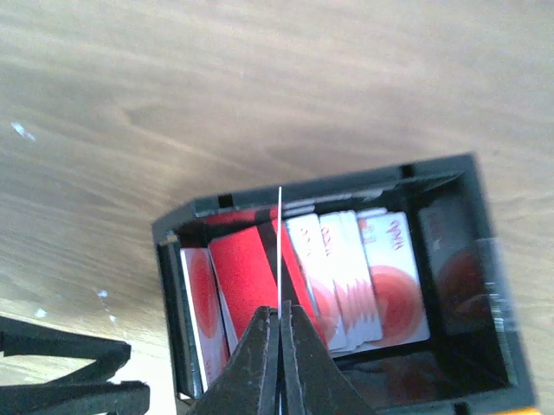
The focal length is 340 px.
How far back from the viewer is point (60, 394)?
0.129m

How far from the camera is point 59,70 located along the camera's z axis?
258 millimetres

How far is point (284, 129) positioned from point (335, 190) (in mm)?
100

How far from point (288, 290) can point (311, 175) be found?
8.3cm

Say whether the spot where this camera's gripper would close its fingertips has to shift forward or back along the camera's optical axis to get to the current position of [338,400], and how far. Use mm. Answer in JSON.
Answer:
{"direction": "back", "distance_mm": 44}

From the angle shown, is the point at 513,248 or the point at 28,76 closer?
the point at 513,248

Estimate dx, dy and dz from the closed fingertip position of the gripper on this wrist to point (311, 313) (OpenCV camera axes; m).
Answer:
(0.021, 0.034, 0.121)

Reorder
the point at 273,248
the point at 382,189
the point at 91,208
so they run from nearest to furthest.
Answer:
the point at 382,189 → the point at 273,248 → the point at 91,208

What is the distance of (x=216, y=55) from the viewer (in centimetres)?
25.7

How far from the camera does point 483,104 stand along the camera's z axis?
24.8cm

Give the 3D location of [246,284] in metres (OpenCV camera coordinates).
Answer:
(-0.020, 0.048, 0.216)

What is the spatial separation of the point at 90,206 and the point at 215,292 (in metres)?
0.116

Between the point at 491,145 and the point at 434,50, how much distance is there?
83mm

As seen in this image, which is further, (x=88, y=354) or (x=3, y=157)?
(x=3, y=157)

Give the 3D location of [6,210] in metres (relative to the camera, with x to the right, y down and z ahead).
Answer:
(-0.199, 0.001, 0.246)

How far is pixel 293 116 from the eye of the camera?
25.0cm

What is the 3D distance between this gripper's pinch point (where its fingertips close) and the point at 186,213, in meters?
0.097

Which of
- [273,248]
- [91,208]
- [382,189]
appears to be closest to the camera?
[382,189]

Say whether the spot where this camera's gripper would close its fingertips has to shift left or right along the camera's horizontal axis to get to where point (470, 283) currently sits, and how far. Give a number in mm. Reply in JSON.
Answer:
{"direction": "right", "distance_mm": 98}

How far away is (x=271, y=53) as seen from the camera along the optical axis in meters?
0.256

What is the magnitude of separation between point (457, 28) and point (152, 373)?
1.102ft

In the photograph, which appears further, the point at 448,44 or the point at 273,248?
the point at 448,44

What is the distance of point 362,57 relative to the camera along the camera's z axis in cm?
25.4

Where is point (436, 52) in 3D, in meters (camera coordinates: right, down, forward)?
(0.120, -0.118, 0.253)

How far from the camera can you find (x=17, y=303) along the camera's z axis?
9.35 inches

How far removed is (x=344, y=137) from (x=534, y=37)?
0.165 m

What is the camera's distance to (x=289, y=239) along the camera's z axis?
22.3 centimetres
